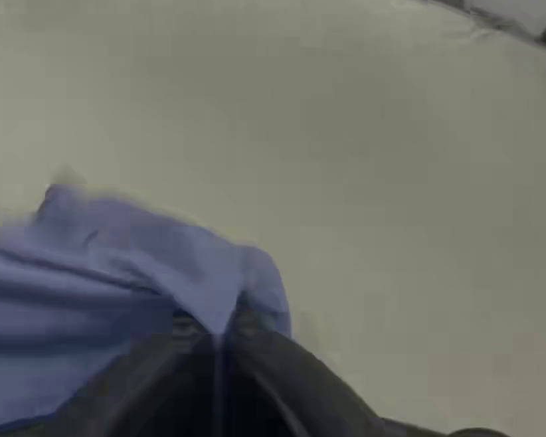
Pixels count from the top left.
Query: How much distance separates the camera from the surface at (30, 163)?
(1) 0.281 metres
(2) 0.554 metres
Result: 1
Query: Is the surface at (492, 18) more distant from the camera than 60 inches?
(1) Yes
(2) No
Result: 1
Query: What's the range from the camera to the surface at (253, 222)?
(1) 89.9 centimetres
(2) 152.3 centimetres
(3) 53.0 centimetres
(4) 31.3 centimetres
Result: 4
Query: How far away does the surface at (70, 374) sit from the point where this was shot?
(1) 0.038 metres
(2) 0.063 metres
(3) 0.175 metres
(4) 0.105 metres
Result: 3
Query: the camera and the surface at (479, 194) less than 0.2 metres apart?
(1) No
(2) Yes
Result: 1
